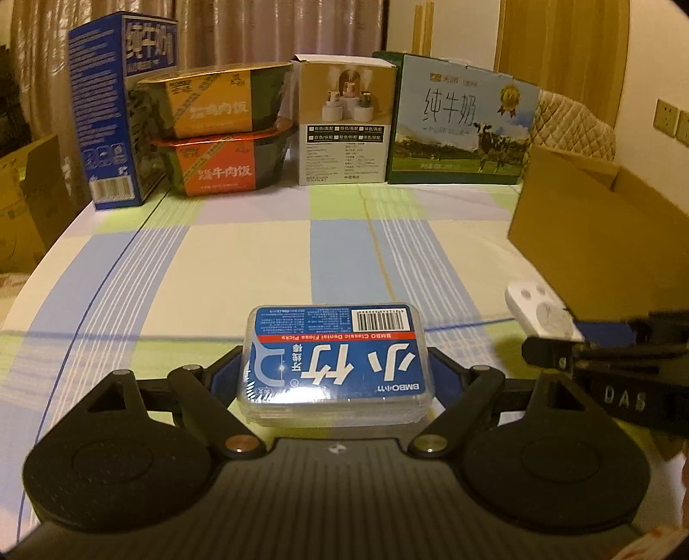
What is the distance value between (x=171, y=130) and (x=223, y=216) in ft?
0.44

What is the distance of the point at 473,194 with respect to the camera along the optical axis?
464 millimetres

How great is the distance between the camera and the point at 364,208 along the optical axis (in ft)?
1.31

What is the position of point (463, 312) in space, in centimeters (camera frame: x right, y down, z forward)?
(11.1, 3.5, 26.5)

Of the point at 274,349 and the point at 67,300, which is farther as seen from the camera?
the point at 67,300

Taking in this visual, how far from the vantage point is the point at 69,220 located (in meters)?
0.84

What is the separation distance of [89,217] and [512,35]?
0.84 meters

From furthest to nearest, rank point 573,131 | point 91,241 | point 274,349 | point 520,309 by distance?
point 573,131 → point 91,241 → point 520,309 → point 274,349

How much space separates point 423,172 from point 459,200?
70mm

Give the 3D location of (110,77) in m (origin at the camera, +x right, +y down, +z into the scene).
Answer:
(-0.279, -0.240, 0.265)

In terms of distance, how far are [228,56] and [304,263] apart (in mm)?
1210

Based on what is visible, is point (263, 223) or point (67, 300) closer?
point (67, 300)

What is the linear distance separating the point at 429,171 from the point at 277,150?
0.23 metres

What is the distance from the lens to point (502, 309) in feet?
0.89

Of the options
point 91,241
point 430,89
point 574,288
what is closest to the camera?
point 574,288

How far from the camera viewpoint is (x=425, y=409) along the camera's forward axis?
0.12 m

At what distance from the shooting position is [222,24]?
93.3 cm

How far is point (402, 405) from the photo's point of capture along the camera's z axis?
117 millimetres

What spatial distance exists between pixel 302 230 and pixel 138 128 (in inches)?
10.72

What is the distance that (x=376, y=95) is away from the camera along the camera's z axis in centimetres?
38.2

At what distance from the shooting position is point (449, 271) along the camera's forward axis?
30.9 cm

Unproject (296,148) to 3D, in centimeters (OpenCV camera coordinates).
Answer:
(-5.7, -17.6, 42.9)

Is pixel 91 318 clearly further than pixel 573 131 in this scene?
No
